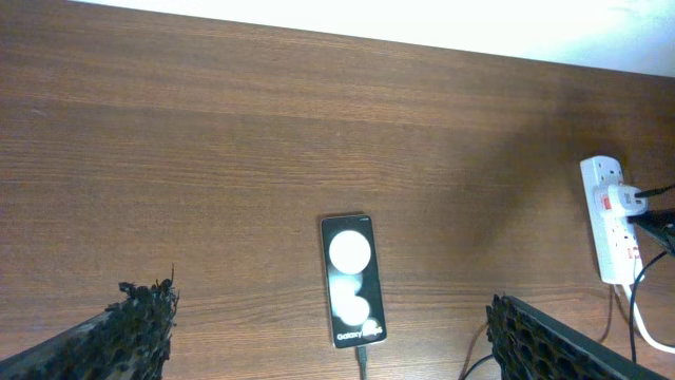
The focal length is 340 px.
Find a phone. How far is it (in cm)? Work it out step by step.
Position in the image: (348, 238)
Edge pixels: (343, 216), (360, 344)
Size in pixels = √((360 − 343)² + (344 − 216)²) = 129 px
Actual size ≈ 16.5 cm
Depth = focal length × actual size / size in pixels = 340 × 16.5 / 129 = 43.5 cm
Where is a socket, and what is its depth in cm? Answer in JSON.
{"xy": [619, 262], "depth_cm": 53.2}
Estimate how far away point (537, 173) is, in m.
0.567
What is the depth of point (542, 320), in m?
0.080
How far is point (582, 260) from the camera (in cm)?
54.7
